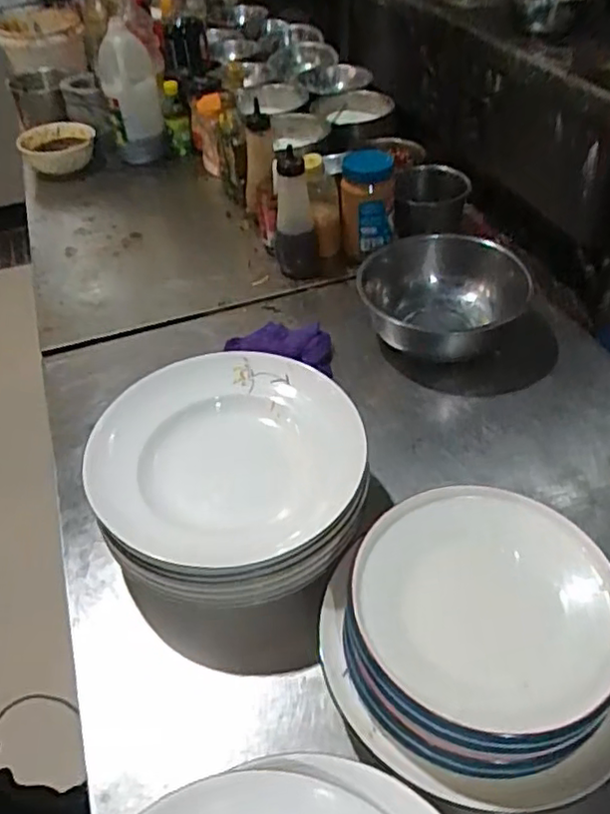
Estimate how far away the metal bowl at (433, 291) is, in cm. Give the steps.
Edge pixels: (358, 292), (533, 292)
Real span ~ 26.5 cm
Span in pixels = 533 - 358 = 175 px
Focal length ~ 640 px
Depth = focal length * real span / span in pixels = 640 * 26.5 / 175 = 96.9 cm
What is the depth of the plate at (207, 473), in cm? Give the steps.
Edge pixels: (83, 458), (367, 458)
Real span ~ 30.8 cm
Span in pixels = 367 - 83 = 284 px
Depth = focal length * real span / span in pixels = 640 * 30.8 / 284 = 69.4 cm
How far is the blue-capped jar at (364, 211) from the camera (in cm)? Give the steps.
Edge pixels: (361, 149), (361, 261)
Real span ~ 18.9 cm
Span in pixels = 261 - 149 = 112 px
Depth = focal length * real span / span in pixels = 640 * 18.9 / 112 = 108.0 cm
